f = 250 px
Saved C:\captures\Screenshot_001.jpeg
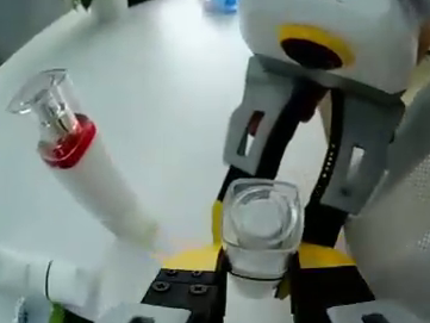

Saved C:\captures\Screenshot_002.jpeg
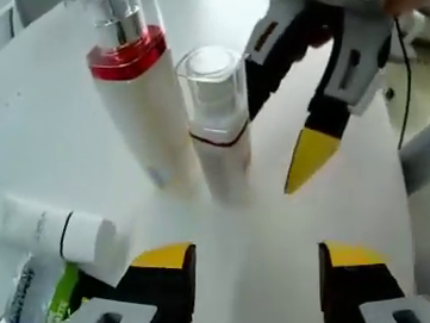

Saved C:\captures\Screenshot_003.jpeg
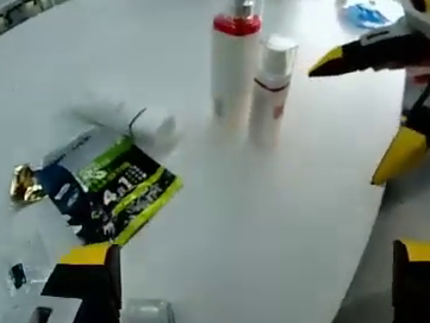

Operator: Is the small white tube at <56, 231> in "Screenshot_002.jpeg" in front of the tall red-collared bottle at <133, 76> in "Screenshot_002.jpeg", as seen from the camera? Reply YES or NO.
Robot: NO
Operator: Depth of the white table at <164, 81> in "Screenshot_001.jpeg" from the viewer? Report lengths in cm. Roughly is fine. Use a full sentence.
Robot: Seen from the camera, the white table at <164, 81> in "Screenshot_001.jpeg" lies at a depth of 40 centimeters.
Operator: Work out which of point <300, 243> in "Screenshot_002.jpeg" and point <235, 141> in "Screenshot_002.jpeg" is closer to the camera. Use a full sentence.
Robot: Of the two, point <300, 243> in "Screenshot_002.jpeg" and point <235, 141> in "Screenshot_002.jpeg", the one nearest the camera is point <235, 141> in "Screenshot_002.jpeg".
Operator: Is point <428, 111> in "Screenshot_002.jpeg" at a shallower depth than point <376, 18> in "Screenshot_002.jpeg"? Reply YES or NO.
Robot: NO
